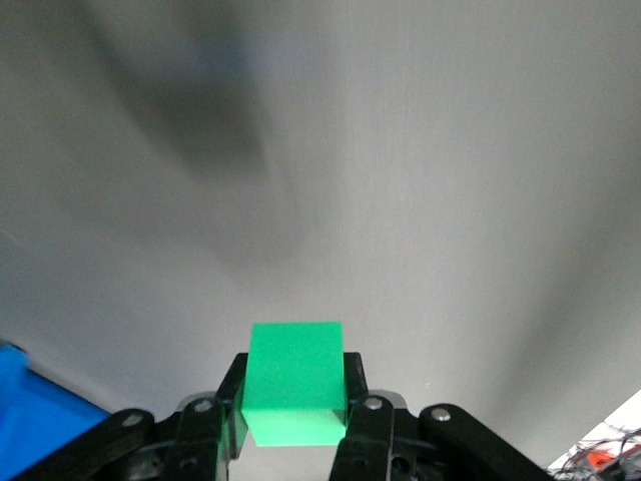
Along the optical axis, what's the offset from the point at (526, 100) to the point at (19, 260)? Use a full sentence.
Answer:
The point at (19, 260) is farther from the camera than the point at (526, 100) by 40 mm.
Could you check which is nearer to the camera, the point at (207, 255) or the point at (164, 357)? Use a full sentence.
Answer:
Between the point at (207, 255) and the point at (164, 357), the one that comes first in depth is the point at (207, 255).
Need the farther of the point at (408, 233) and the green cube @ (294, 383) from the camera. Use a full sentence.
Answer:
Checking the point at (408, 233) against the green cube @ (294, 383), the farther from the camera turns out to be the point at (408, 233).
Could you estimate how far the point at (14, 178) is from the camera? Use a full sentence.
Answer:
The point at (14, 178) sits 182 mm from the camera.
What distance separates the point at (25, 160) from the camera? Use a full sentence.
Answer:
In camera coordinates, the point at (25, 160) has a depth of 176 mm.
what's the real distance the green cube @ (294, 383) to the point at (19, 260)
Use a full sentence.
Answer:
The actual distance between the green cube @ (294, 383) and the point at (19, 260) is close to 192 mm.
how far the point at (164, 357) from the point at (207, 255)
Use a full sentence.
Answer:
A straight line from the point at (164, 357) to the point at (207, 255) would be 134 mm long.
